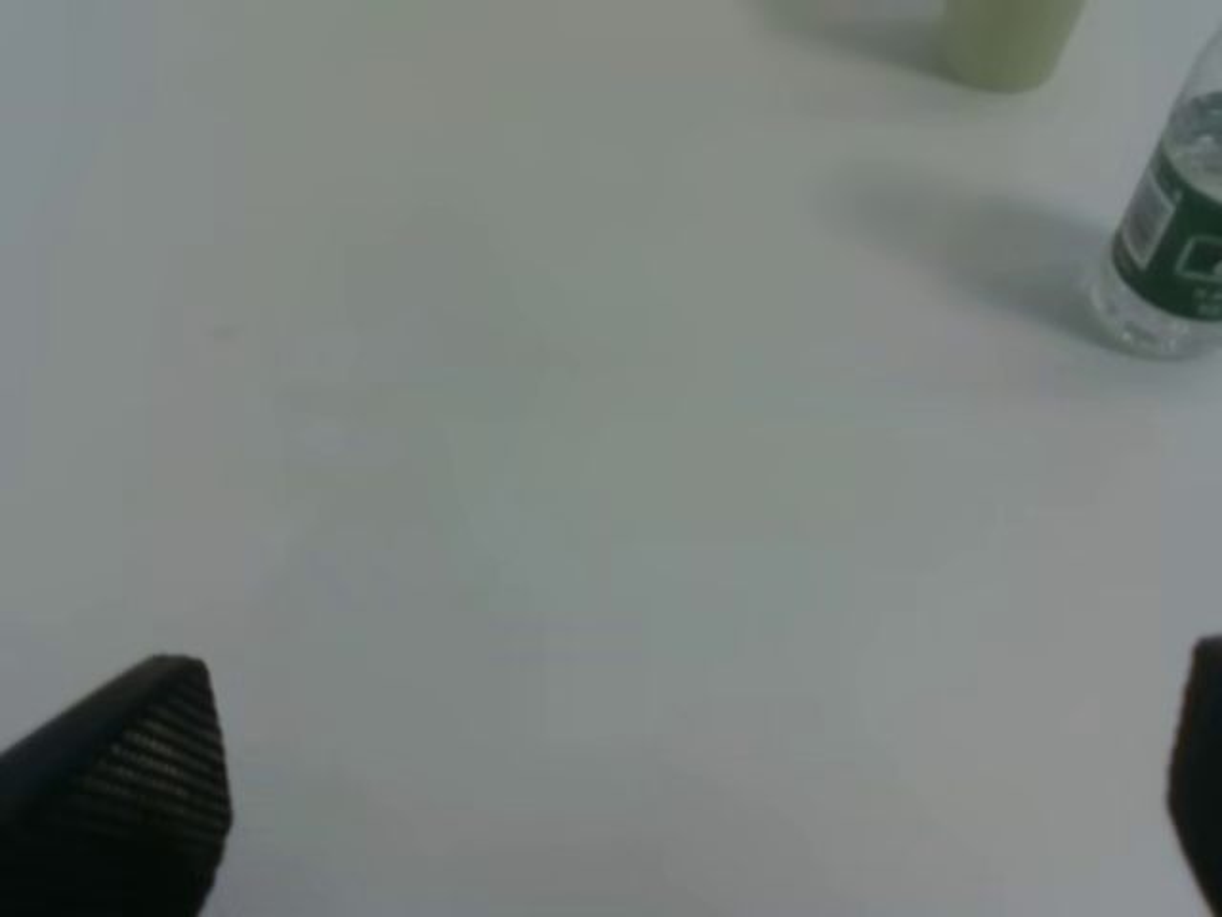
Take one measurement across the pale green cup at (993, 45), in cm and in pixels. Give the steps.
True size: about 4.6 cm
Edges: (946, 45), (1064, 45)
Size in the image = 1064 - 946 = 118 px
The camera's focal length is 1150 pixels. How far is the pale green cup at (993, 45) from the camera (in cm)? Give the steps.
Distance = focal length * true size / size in the image = 1150 * 4.6 / 118 = 44.8 cm
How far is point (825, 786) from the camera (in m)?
0.311
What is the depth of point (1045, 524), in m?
0.362
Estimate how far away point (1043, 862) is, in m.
0.299
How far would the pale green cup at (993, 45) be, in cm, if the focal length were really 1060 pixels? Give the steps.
Distance = focal length * true size / size in the image = 1060 * 4.6 / 118 = 41.3 cm
